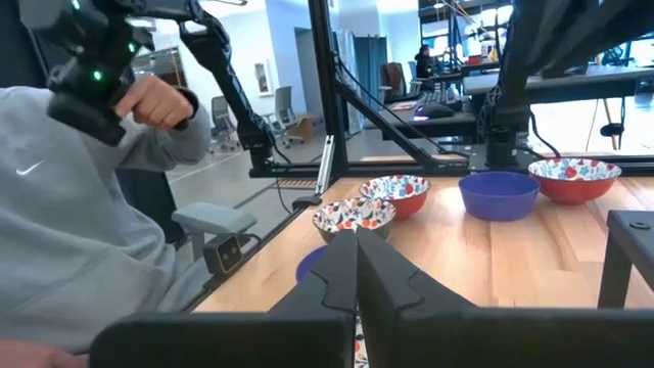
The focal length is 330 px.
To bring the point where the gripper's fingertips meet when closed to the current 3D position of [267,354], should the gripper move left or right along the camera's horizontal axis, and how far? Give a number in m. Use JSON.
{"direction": "left", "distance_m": 0.017}

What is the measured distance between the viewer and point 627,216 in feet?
0.70

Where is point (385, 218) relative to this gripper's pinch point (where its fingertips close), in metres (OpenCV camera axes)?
(0.080, 0.028, 0.382)

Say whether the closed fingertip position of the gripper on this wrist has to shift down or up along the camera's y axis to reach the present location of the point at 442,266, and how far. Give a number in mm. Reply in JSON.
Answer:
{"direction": "down", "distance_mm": 83}

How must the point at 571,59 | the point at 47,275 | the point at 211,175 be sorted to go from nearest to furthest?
the point at 571,59, the point at 47,275, the point at 211,175

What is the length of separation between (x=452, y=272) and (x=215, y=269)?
12.28 inches

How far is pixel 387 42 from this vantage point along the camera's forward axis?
4.20m

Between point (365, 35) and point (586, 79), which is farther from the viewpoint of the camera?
point (365, 35)

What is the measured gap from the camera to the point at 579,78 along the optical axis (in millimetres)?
929

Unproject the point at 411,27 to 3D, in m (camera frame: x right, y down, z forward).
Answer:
(1.076, -1.979, 4.093)

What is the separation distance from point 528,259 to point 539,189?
0.451 ft

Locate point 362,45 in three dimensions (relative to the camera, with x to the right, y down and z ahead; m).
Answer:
(0.472, -1.766, 4.140)

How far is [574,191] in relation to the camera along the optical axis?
492mm

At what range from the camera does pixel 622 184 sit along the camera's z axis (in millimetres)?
565

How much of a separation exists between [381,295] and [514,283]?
370mm

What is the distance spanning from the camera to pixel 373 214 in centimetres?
51.5

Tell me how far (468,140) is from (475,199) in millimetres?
584

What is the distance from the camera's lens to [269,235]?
1.879ft

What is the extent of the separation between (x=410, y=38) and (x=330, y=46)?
3888 millimetres

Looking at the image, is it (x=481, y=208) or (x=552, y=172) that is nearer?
(x=481, y=208)

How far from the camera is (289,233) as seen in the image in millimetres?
576

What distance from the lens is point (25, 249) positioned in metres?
0.48

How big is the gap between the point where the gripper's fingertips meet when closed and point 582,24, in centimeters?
23.4

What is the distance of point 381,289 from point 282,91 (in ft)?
15.81

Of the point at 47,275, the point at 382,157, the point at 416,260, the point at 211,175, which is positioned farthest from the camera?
the point at 211,175

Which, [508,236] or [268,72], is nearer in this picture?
[508,236]

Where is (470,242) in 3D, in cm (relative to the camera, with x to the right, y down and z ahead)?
(20.5, 7.9, 46.4)
